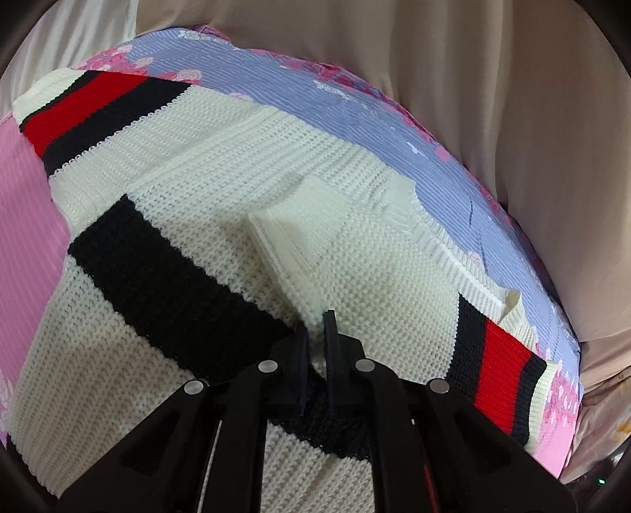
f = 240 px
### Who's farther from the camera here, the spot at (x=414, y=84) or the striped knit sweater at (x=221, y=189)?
The spot at (x=414, y=84) is deeper.

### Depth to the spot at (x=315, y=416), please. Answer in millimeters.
101 millimeters or so.

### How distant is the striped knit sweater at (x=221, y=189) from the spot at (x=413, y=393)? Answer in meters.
It's about 0.140 meters.

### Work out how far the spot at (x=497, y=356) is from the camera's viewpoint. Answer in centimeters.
I'd say 16.8 centimeters.

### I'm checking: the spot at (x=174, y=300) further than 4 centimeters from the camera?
Yep

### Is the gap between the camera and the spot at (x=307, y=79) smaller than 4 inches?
Nope

